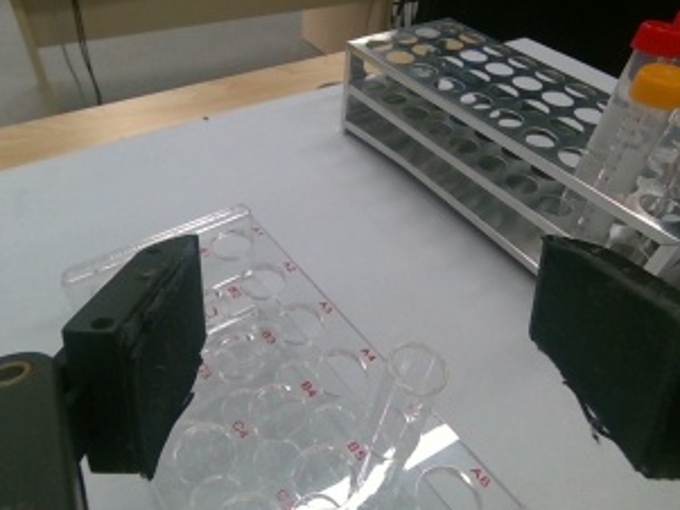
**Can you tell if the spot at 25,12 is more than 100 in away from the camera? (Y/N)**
N

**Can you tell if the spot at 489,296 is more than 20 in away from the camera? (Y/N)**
N

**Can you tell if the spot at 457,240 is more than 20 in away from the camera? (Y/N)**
N

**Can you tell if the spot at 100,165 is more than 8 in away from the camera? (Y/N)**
Y

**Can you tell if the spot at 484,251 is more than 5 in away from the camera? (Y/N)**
Y

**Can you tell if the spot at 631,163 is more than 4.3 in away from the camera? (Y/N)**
Y

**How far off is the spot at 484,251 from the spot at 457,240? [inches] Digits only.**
0.7

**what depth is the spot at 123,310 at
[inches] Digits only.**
2.7

